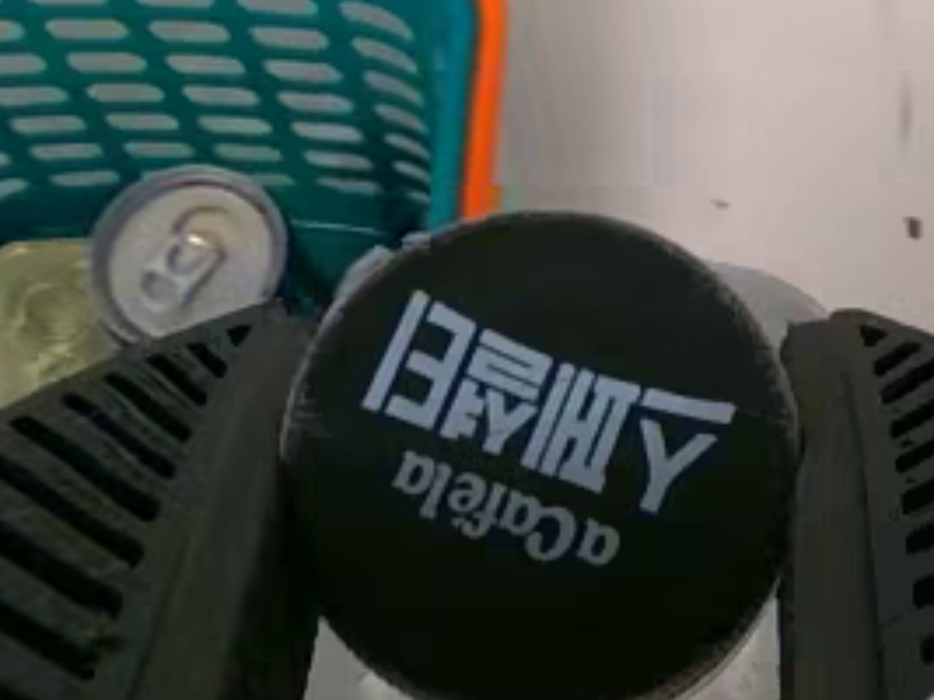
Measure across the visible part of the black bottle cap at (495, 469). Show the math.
Physical size ≈ 3.8 cm
Opposite edges: (285, 469), (792, 469)
Size in the image = 792 − 285 = 507 px
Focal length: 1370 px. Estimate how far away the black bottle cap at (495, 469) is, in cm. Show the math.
Distance = focal length × physical size / size in the image = 1370 × 3.8 / 507 = 10.3 cm
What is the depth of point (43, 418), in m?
0.10
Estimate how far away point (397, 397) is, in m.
0.10
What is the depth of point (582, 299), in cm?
10.6
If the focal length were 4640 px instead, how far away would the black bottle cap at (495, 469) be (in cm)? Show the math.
Distance = focal length × physical size / size in the image = 4640 × 3.8 / 507 = 34.8 cm
